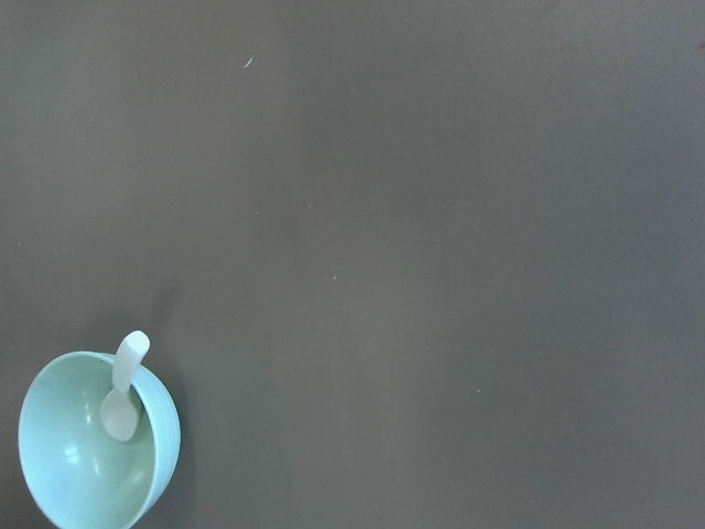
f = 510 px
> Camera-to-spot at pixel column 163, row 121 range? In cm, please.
around 42.1 cm
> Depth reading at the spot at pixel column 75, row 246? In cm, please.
around 45.1 cm
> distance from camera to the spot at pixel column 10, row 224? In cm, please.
around 48.0 cm
